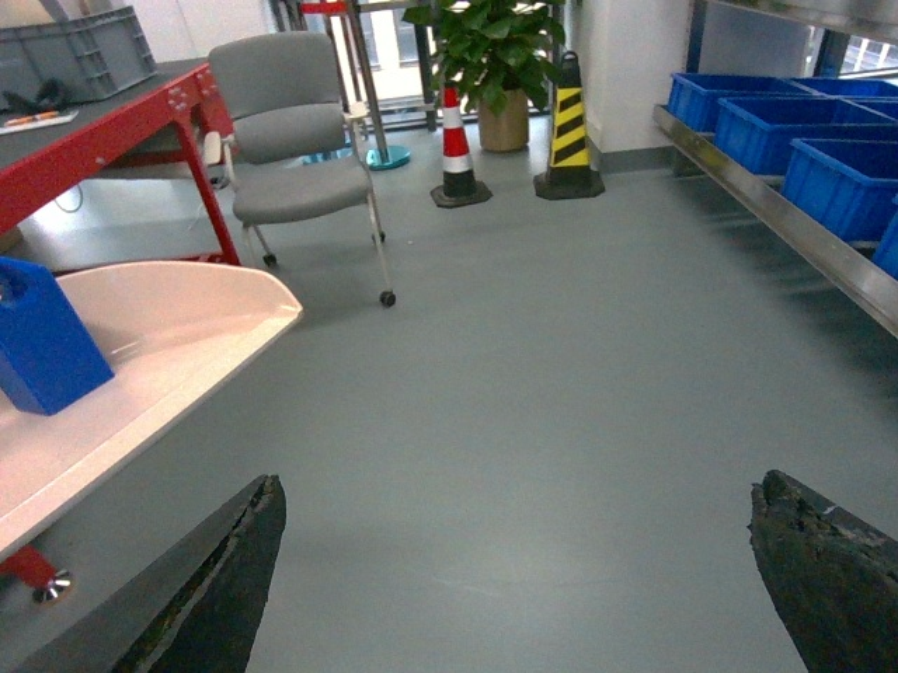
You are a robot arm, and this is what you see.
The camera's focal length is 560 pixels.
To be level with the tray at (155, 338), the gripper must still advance 25.7 centimeters.
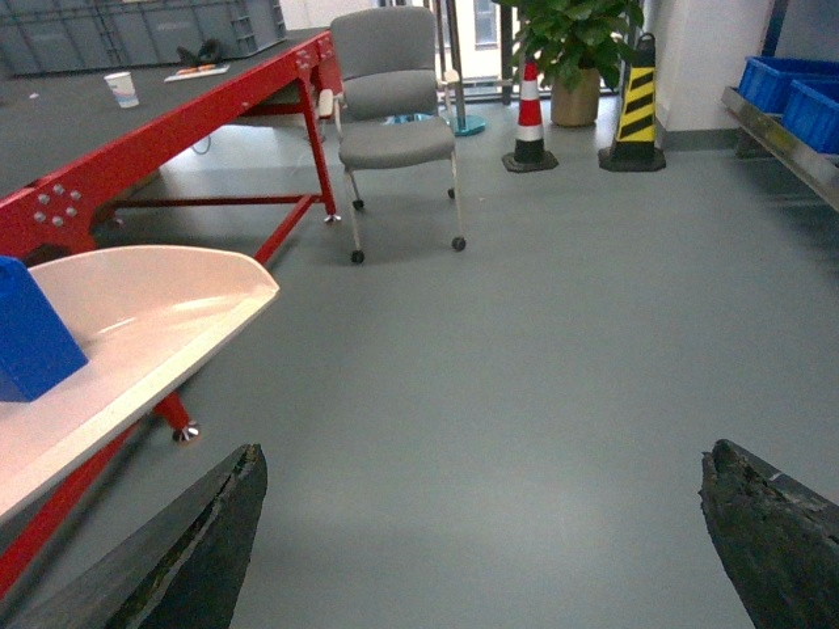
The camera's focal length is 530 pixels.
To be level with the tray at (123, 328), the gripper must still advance 24.0 centimeters.
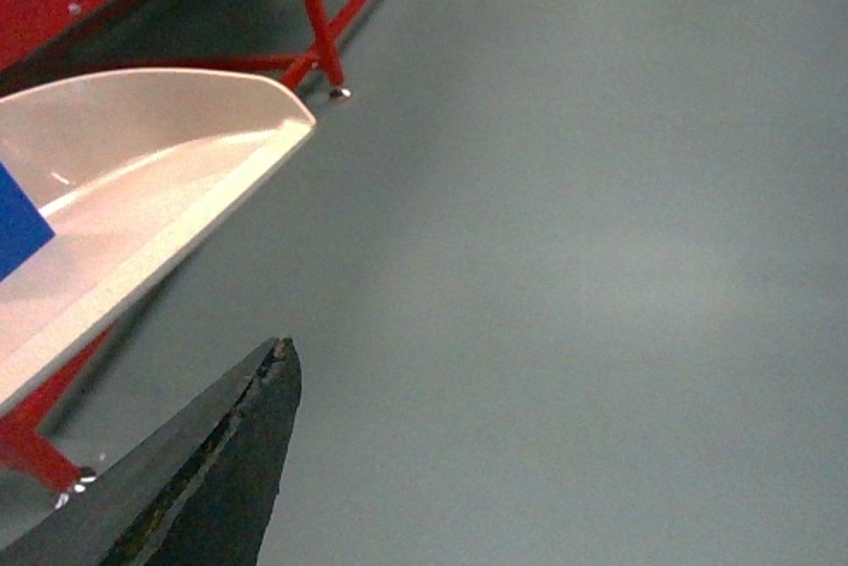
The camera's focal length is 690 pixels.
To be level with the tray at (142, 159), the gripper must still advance 25.7 centimeters.
